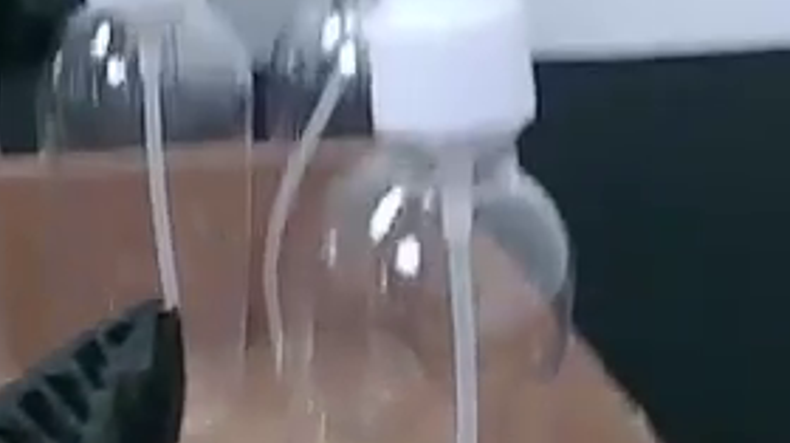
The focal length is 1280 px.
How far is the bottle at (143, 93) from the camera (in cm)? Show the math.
Actual size ≈ 4.1 cm
Endpoints: (40, 93), (252, 93)
Size in pixels = 252 − 40 = 212 px
Distance = focal length × actual size / size in pixels = 1280 × 4.1 / 212 = 24.8 cm
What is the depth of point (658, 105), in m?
0.429
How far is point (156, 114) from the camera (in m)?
0.232
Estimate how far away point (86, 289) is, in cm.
25.1
